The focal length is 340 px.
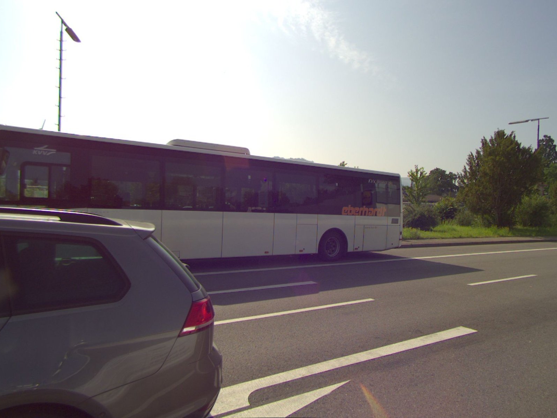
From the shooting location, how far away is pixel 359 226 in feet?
37.4

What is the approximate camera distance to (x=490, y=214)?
2921 centimetres

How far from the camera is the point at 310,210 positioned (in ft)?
33.8

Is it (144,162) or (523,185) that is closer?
(144,162)

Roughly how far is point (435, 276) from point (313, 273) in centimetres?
294

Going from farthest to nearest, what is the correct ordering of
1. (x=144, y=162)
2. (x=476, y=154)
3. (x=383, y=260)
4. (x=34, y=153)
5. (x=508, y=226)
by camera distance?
(x=476, y=154) > (x=508, y=226) > (x=383, y=260) > (x=144, y=162) > (x=34, y=153)

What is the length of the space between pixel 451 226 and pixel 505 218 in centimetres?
747

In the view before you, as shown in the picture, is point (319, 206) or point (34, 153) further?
point (319, 206)

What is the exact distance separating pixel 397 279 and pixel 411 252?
18.7 feet

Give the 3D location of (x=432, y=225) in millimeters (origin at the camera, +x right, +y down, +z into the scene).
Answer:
(11068, 1175, 24374)

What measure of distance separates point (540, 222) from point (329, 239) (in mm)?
31149

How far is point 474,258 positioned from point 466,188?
18.1 metres

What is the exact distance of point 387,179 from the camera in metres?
12.0

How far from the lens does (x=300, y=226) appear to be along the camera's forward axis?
10.2 meters

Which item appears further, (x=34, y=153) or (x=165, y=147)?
(x=165, y=147)

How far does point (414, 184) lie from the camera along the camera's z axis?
33.4m

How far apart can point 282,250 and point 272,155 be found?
2.62 m

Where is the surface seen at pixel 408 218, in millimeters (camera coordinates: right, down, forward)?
(8920, 642, 23407)

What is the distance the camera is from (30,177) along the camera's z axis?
22.6ft

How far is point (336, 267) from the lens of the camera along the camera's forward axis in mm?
9168

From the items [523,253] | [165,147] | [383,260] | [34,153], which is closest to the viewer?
[34,153]

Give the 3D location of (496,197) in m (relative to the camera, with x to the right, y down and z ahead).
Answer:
(18.06, -0.88, 28.11)

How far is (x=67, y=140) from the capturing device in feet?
23.6
